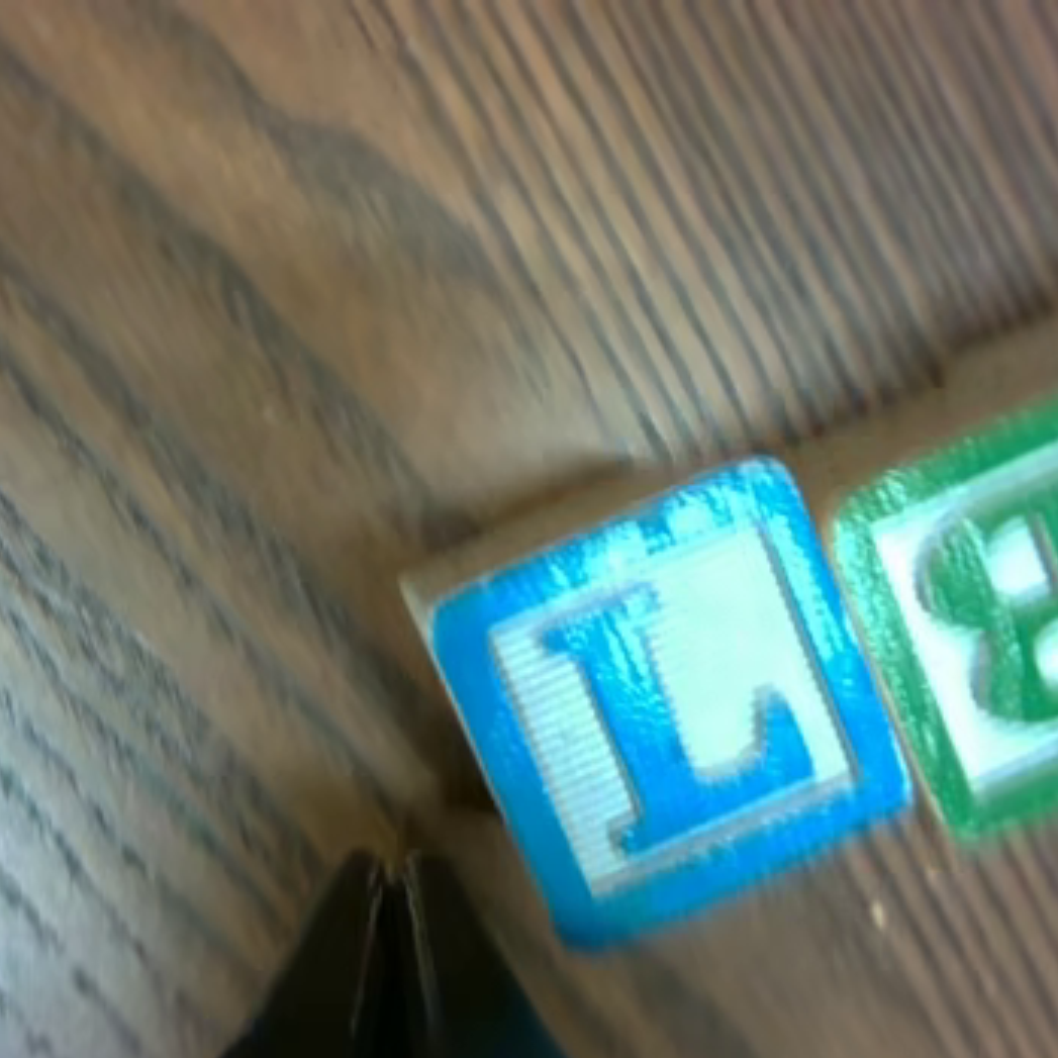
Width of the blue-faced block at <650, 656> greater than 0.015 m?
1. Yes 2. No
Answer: 1. Yes
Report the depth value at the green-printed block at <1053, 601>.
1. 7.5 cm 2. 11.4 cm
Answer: 1. 7.5 cm
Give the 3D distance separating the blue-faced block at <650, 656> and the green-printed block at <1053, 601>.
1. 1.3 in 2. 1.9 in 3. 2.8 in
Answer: 1. 1.3 in
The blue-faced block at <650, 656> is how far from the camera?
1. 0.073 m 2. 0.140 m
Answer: 1. 0.073 m
